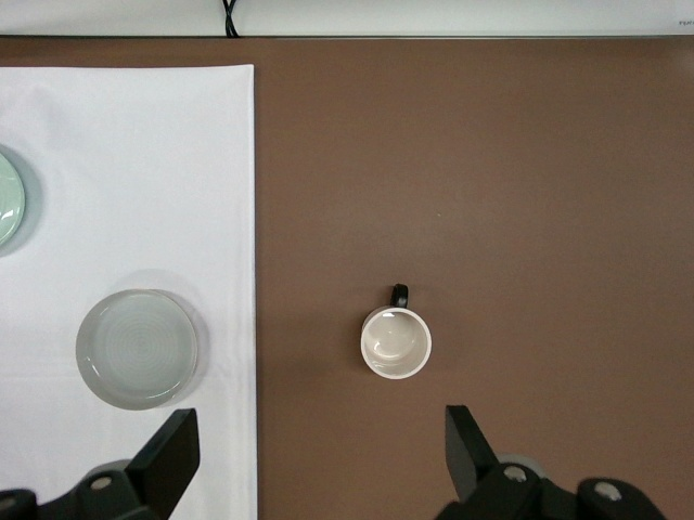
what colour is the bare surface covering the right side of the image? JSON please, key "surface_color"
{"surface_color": "brown"}
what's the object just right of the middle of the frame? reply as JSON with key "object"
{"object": "mug"}
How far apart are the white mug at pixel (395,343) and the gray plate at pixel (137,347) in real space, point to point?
Approx. 40.0 centimeters.
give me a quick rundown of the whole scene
Top-down view of a brown surface with a white cloth or sheet covering the left side. A grayish round dish sits on the white part with a pale green one cut off at the left edge, and a white mug with a black handle is on the brown part. Black gripper parts poke in along the bottom, and there's a white strip with a black cord across the top.
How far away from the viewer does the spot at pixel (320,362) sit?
Approx. 65.1 centimeters.
